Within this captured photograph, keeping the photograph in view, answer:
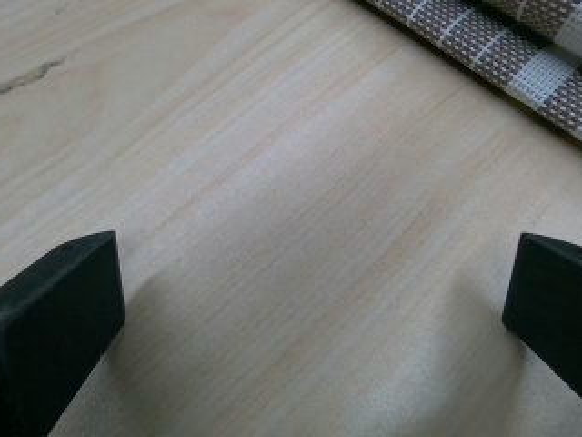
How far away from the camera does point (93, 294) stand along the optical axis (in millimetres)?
71

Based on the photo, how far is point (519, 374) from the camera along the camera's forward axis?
9.3cm

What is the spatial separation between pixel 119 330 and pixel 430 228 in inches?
3.27

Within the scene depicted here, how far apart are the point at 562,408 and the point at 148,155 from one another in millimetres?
123

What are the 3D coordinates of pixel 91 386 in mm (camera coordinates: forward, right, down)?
(88, -46, 39)

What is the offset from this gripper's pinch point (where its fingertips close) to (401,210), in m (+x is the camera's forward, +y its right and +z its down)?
(-0.003, 0.024, -0.009)

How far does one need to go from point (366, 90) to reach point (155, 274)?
86 millimetres

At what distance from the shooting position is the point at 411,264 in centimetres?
10.4

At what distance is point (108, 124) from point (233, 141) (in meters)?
0.040

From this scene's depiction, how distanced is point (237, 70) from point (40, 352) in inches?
4.03

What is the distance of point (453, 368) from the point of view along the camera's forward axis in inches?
3.67

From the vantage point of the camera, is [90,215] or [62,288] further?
[90,215]

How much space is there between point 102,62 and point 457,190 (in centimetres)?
12.0

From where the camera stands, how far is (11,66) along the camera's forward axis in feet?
0.419

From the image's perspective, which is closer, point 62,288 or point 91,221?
point 62,288

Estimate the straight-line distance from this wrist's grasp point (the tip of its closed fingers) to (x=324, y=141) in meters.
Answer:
0.031

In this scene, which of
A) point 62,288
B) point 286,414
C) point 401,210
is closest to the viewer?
point 62,288

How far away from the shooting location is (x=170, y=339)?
93 mm

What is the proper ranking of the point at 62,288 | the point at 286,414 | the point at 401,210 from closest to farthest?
the point at 62,288 → the point at 286,414 → the point at 401,210

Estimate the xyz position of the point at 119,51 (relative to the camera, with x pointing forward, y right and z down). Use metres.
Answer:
(0.132, -0.059, -0.057)

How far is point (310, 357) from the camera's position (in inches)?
3.66

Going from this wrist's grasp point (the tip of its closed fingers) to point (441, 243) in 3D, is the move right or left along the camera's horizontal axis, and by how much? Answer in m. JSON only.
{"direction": "right", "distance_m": 0.033}

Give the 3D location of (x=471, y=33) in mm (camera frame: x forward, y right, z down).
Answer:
(124, 57, -58)

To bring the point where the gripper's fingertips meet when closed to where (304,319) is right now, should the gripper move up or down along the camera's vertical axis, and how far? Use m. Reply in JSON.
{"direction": "down", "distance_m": 0.018}

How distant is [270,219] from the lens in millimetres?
108

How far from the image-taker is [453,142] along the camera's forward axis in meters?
0.120

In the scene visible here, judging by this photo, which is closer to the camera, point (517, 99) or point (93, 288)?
point (93, 288)
